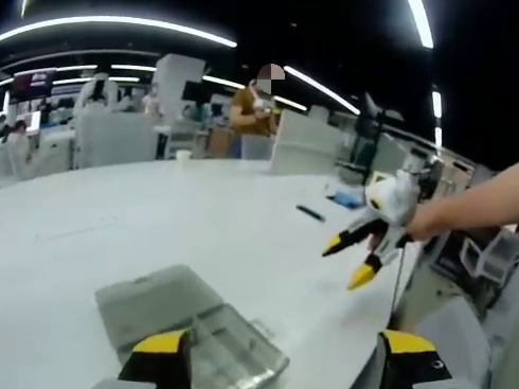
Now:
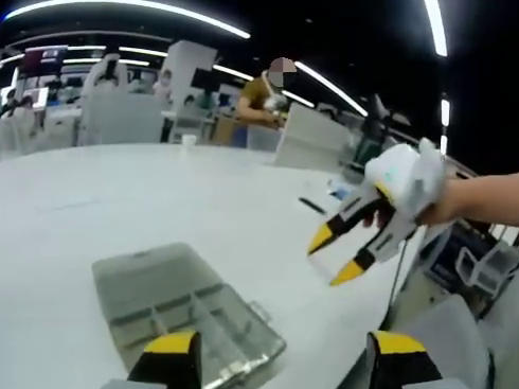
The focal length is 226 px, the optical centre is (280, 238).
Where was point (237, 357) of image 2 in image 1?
[242, 375]
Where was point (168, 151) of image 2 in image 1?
[164, 168]
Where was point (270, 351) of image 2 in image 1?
[275, 366]
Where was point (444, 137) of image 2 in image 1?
[438, 129]
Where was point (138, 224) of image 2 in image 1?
[137, 247]
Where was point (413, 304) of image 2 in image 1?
[420, 300]
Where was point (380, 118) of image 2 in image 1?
[373, 116]
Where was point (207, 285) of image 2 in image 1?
[208, 306]
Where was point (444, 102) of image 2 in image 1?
[435, 94]
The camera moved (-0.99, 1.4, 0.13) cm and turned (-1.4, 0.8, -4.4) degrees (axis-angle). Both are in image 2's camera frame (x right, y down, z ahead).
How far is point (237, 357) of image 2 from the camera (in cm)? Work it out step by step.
In image 1: (242, 375)
Lens distortion: too large to triangulate
Estimated depth ≈ 19.8 cm
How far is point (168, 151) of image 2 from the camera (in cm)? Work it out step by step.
In image 1: (164, 168)
Lens distortion: too large to triangulate
Estimated depth ≈ 89.5 cm
